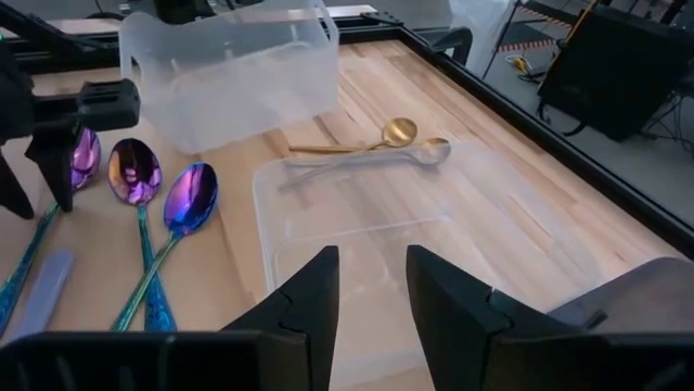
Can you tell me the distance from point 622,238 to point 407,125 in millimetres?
243

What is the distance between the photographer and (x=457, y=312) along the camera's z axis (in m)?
0.073

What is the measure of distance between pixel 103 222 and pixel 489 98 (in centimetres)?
47.8

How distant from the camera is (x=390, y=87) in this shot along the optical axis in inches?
20.11

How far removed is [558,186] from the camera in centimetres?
38.8

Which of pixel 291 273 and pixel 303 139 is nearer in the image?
pixel 291 273

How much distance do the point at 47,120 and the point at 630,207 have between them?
0.526m

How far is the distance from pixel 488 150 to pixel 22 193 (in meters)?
0.457

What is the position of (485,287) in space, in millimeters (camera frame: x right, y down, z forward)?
(31, 20, 77)

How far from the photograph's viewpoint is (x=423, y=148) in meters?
0.399

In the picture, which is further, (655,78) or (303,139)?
(655,78)

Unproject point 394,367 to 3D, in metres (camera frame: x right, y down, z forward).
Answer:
(0.033, 0.112, 0.232)

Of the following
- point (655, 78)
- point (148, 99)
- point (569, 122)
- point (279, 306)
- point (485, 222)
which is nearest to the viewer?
point (279, 306)

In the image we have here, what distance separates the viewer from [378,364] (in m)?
0.233

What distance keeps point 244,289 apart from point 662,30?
2448 millimetres

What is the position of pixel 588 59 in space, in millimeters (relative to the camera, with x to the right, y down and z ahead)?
(1409, -799, 2010)

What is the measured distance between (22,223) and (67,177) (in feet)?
0.189

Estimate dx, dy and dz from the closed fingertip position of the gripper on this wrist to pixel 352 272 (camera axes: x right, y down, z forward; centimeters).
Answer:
(-0.4, 4.1, 17.3)

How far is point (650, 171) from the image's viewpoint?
1.934 m

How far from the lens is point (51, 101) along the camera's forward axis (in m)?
0.243

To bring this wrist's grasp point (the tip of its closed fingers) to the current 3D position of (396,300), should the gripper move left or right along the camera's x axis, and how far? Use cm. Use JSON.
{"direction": "right", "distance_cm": 2.9}

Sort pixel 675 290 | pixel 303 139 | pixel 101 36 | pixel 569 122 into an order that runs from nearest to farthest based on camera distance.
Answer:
pixel 675 290 → pixel 303 139 → pixel 101 36 → pixel 569 122

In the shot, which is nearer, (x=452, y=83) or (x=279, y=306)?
(x=279, y=306)

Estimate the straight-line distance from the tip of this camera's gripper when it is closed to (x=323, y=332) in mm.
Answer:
39

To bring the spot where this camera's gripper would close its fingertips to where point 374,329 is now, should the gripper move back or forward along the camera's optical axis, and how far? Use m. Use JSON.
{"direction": "forward", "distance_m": 0.141}

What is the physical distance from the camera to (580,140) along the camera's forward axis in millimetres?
2084

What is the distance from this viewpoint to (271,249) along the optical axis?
11.41 inches
